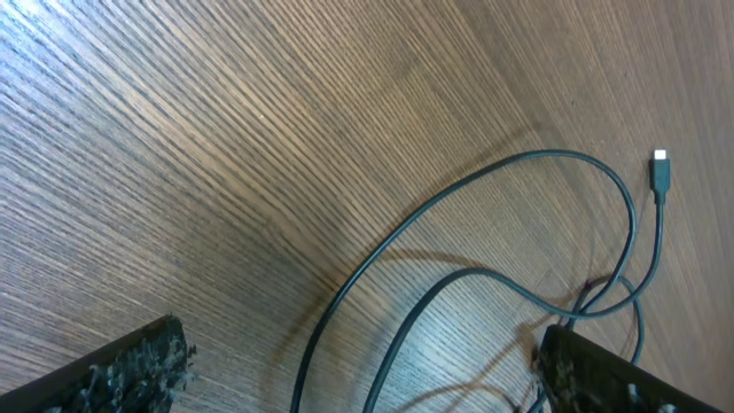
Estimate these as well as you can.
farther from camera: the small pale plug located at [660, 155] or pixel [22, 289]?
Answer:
The small pale plug located at [660, 155].
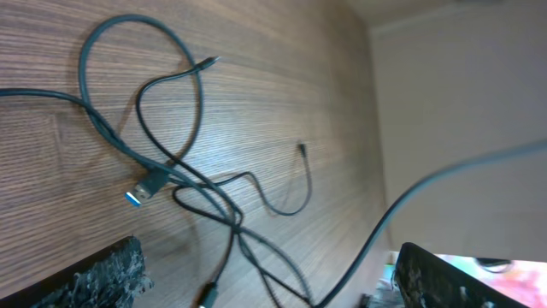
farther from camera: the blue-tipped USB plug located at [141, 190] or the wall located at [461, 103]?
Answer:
The wall.
